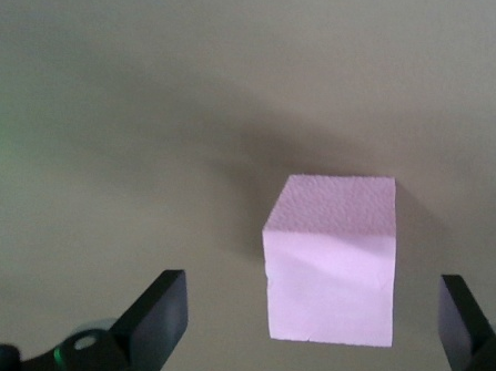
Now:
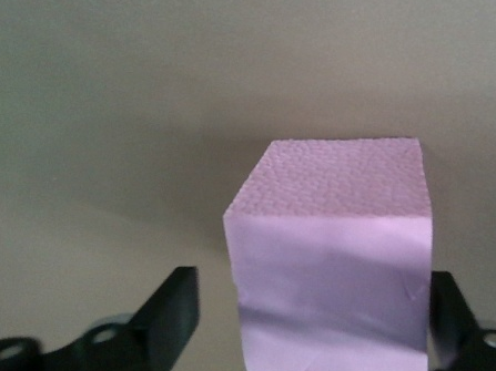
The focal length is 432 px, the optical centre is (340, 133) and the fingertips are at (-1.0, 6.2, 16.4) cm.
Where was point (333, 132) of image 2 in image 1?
[334, 169]
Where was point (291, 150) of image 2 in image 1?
[304, 183]
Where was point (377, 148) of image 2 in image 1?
[365, 185]
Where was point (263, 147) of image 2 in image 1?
[284, 179]
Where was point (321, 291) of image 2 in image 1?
[323, 283]
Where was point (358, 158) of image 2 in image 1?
[351, 192]
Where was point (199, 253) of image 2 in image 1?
[244, 255]
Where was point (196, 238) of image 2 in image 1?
[244, 245]
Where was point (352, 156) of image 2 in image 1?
[347, 190]
